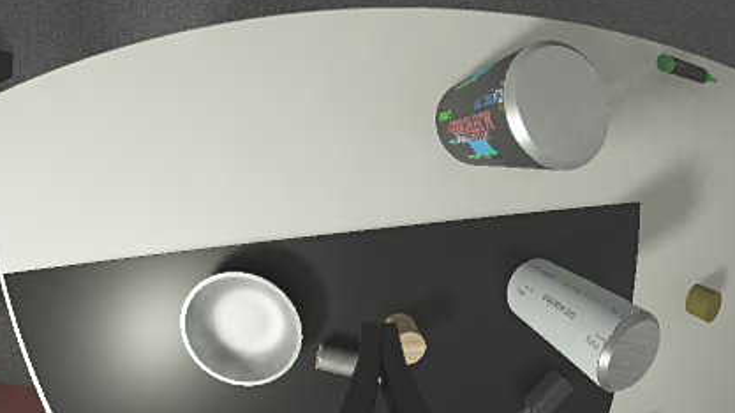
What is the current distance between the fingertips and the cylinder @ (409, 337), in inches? roughly 4.1 in
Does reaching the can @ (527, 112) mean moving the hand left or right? right
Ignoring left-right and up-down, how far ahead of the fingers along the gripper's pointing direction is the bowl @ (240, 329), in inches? roughly 3.8 in
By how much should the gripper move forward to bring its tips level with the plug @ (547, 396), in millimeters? roughly 85 mm
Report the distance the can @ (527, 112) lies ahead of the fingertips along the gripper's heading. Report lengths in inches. roughly 1.3 in
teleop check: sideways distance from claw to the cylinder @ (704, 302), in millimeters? 390 mm to the right
